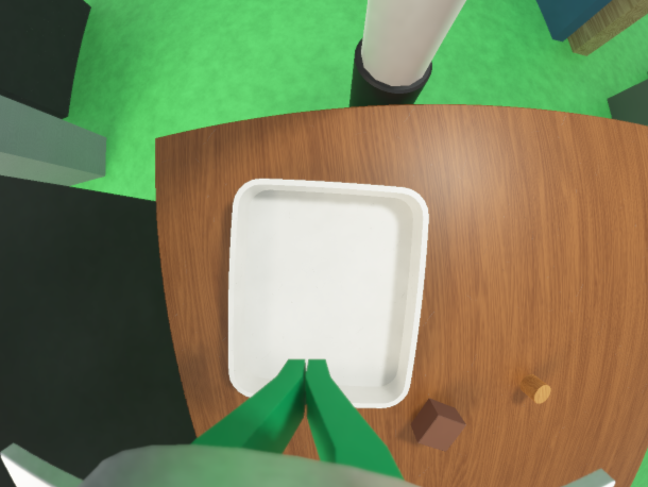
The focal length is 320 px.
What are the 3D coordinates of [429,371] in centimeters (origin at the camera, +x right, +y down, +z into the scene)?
(12.3, 14.9, 33.5)

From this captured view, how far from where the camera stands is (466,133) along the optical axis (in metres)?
0.324

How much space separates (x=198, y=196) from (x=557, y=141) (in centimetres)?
45.4

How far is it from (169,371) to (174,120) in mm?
1036

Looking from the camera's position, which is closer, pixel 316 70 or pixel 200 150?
pixel 200 150

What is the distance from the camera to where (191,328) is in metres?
0.343

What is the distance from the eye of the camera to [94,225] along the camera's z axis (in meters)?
0.574

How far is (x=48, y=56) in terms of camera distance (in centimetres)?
99.9

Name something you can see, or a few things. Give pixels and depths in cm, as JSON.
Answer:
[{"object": "cube", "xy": [437, 425], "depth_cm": 29.4}, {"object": "tray", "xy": [326, 284], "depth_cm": 33.2}, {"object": "cylinder", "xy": [535, 388], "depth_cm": 29.9}]

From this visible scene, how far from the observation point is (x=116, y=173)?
1.248m

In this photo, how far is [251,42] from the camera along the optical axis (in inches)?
47.49

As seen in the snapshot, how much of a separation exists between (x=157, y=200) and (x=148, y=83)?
131.6 centimetres

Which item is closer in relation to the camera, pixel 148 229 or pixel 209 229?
pixel 209 229

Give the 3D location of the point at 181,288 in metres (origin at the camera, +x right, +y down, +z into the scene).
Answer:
(-0.167, 0.053, 0.342)

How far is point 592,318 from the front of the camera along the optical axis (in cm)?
32.5

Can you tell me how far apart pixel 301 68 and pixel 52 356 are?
1.306 metres

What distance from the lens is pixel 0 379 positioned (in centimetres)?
27.0

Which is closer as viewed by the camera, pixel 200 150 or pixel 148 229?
pixel 200 150
